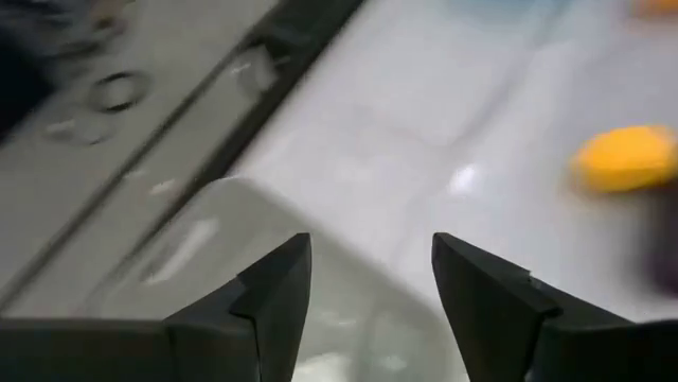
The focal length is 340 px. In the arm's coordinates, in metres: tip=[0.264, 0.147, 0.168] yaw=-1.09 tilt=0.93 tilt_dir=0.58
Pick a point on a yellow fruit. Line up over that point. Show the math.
Yellow fruit: pixel (625, 160)
Spot straight below the gripper: (386, 346)
Gap right in the image ≈ 0.186 m
Gap up in the image ≈ 0.116 m
Image right, in the arm's axes = (cos(yaw), sin(yaw)) = (cos(-1.09), sin(-1.09)) = (0.462, -0.887)
Image up, in the arm's axes = (-sin(yaw), cos(yaw)) = (0.887, 0.462)
Move = gap right × image right + gap up × image up = 0.186 × (0.462, -0.887) + 0.116 × (0.887, 0.462) = (0.189, -0.111) m
Goal = tip + move = (0.264, 0.147) + (0.189, -0.111) = (0.453, 0.036) m
Distance to move = √(0.189² + (-0.111)²) = 0.219 m
Lined up before moving (within 0.02 m)? 0.219 ≥ 0.02, so no
